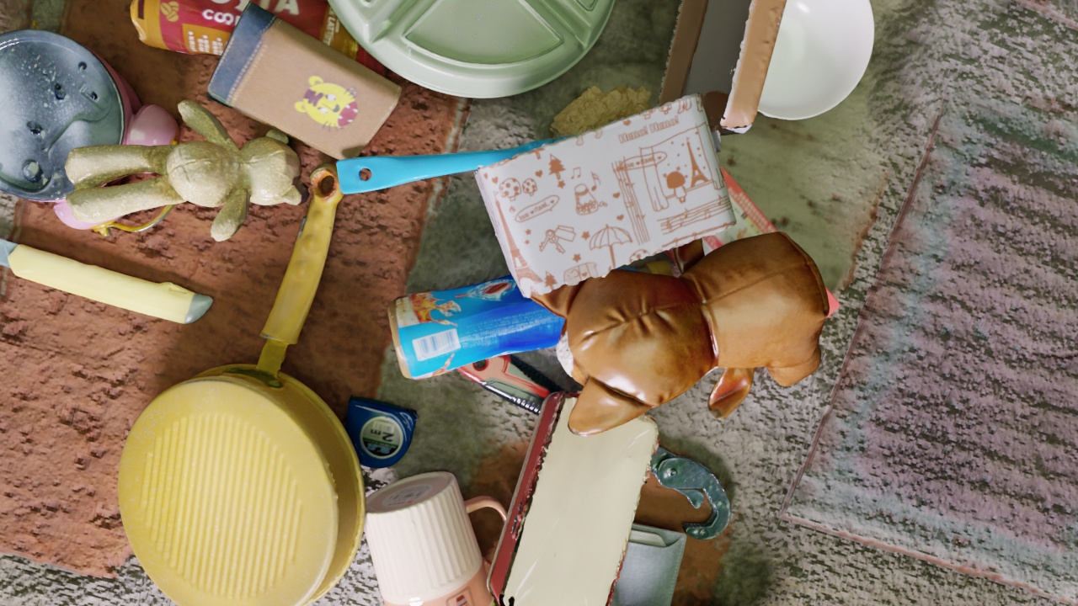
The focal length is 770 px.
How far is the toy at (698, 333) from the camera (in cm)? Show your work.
Edge pixels: (570, 374), (829, 302)
Real size ≈ 18.9 cm
Size in the image = √((829 - 570)² + (374 - 302)²) = 269 px
Depth = focal length · real size / size in the image = 770 · 18.9 / 269 = 54.1 cm
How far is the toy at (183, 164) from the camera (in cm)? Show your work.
Edge pixels: (65, 162), (304, 196)
Real size ≈ 17.1 cm
Size in the image = √((304 - 65)² + (196 - 162)²) = 241 px
Depth = focal length · real size / size in the image = 770 · 17.1 / 241 = 54.6 cm
